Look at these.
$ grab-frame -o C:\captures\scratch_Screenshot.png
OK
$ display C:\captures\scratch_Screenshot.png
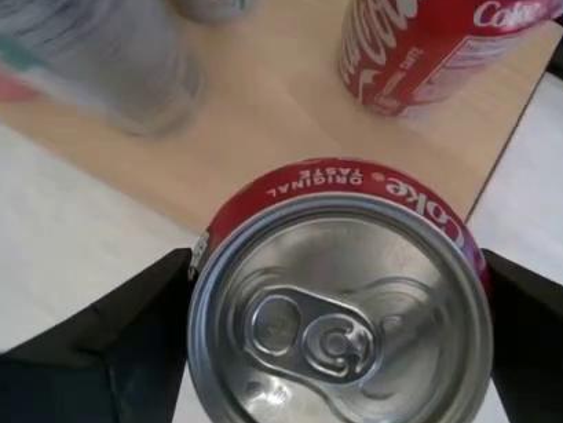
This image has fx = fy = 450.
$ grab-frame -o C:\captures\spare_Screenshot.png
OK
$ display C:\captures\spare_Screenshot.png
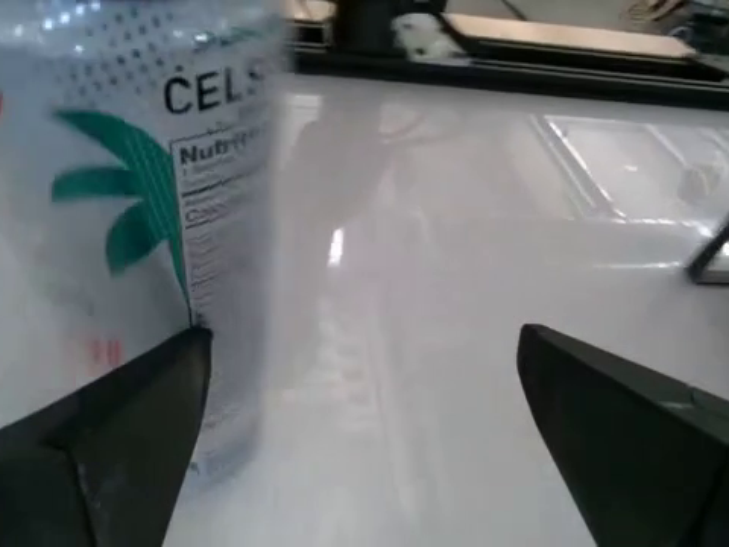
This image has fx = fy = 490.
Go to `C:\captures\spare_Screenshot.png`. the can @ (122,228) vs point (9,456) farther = The can @ (122,228).
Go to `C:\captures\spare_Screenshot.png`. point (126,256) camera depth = 9.2 cm.
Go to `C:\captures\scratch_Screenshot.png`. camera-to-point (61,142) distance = 23.6 cm.
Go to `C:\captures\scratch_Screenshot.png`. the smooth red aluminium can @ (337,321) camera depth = 8.4 cm.
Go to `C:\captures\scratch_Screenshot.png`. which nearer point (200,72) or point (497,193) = Point (200,72).
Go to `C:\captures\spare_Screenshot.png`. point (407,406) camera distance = 19.9 cm.
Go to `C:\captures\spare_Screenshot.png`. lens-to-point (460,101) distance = 40.1 cm.
